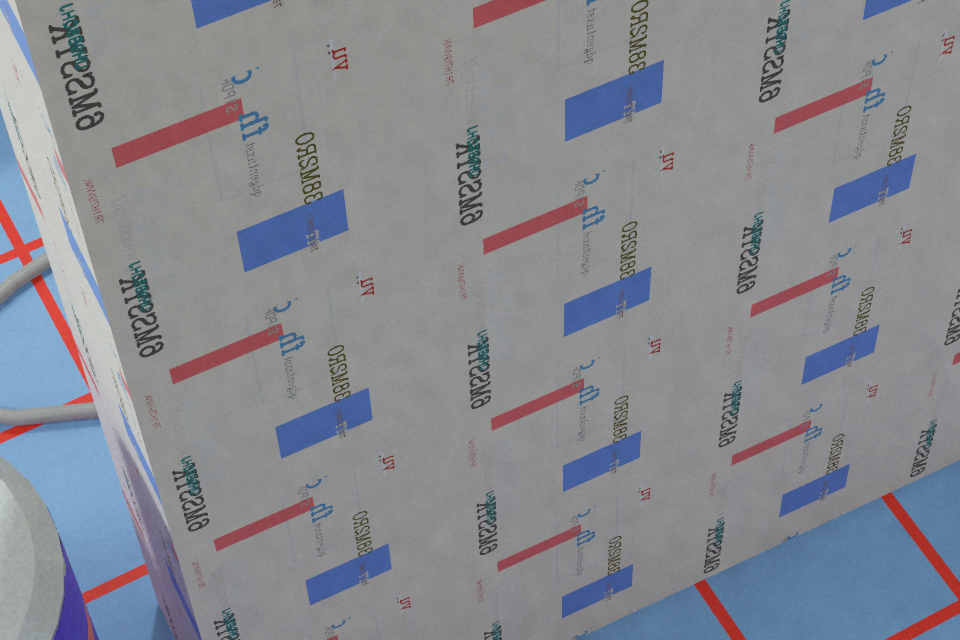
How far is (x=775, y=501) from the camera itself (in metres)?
0.476

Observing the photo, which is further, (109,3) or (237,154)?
(237,154)

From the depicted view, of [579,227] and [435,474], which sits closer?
[579,227]

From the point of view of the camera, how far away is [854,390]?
45.3 centimetres

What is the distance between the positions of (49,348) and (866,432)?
0.195 m

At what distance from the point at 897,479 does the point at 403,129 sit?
21.7 cm

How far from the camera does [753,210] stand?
381 millimetres

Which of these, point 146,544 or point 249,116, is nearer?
point 249,116

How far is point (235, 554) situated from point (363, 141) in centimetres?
10.1

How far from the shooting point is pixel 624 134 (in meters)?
0.346

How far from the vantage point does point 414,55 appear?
30.7 cm

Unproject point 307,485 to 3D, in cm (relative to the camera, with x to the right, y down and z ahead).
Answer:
(-3.0, 2.8, 38.2)

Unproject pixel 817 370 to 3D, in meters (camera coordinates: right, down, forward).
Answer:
(0.067, 0.010, 0.438)

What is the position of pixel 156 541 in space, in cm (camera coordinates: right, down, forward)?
(-6.0, 4.1, 41.5)

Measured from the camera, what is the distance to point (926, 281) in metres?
0.431

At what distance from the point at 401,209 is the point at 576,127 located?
30 millimetres

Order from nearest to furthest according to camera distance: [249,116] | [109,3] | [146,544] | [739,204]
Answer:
[109,3] < [249,116] < [739,204] < [146,544]

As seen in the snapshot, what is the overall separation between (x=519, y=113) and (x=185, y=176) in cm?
5.3

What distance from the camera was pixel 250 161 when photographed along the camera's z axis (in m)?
0.308

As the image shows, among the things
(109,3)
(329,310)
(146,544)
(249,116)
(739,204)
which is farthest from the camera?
(146,544)

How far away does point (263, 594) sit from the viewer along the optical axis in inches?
15.89

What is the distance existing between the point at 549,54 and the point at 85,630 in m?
0.133

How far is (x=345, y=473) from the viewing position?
38.4 cm
